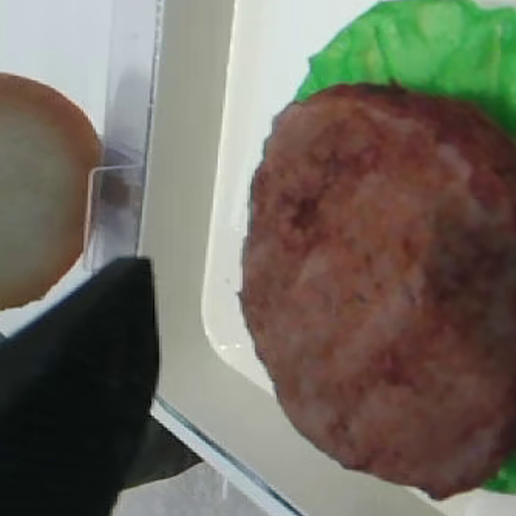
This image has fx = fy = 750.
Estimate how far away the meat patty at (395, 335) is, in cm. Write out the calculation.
Actual size ≈ 8.5 cm
Edge pixels: (384, 478), (415, 93)
Apparent size = √((415 − 384)² + (478 − 93)²) = 386 px
Depth = focal length × actual size ÷ apparent size = 750 × 8.5 ÷ 386 = 16.5 cm
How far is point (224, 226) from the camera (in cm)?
28.4
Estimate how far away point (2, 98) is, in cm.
28.9
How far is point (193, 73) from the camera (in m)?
0.27
